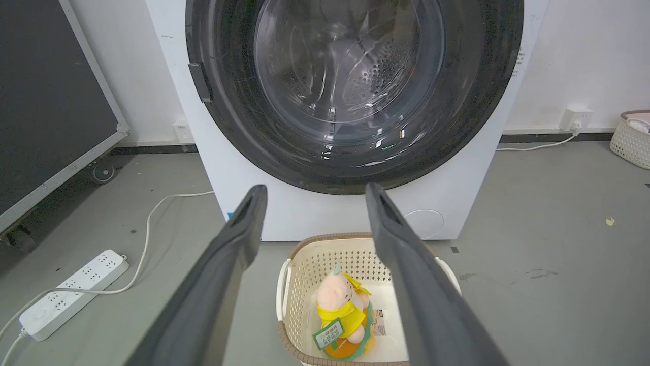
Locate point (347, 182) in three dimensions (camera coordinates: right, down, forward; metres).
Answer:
(0.051, 0.012, 0.483)

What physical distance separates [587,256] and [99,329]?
1.228m

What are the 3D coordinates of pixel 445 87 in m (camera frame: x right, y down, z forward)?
(0.199, -0.142, 0.391)

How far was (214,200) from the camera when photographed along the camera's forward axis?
2.911 feet

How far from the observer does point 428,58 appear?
412mm

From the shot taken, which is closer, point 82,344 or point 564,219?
point 82,344

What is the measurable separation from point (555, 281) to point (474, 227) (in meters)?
0.219

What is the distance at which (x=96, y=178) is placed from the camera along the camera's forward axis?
3.245 feet

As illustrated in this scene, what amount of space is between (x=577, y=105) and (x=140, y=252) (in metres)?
1.685

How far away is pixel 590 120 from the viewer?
0.965 metres

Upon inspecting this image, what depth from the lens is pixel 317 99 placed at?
0.481m

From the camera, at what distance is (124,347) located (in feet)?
1.678

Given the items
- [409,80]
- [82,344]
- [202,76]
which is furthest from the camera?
[82,344]

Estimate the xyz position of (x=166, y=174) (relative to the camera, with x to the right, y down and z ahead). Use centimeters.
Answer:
(-66.0, -0.8, 105.0)

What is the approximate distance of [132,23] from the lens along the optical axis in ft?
2.810

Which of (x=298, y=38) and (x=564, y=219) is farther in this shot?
(x=564, y=219)

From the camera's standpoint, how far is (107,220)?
2.764 feet

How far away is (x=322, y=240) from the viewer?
0.527 m

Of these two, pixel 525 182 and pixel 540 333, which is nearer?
pixel 540 333

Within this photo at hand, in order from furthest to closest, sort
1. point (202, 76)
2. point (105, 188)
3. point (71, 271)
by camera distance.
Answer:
point (105, 188) → point (71, 271) → point (202, 76)

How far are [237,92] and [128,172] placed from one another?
0.984 metres

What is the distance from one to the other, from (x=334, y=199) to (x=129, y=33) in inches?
38.62

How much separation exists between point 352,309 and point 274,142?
1.075ft
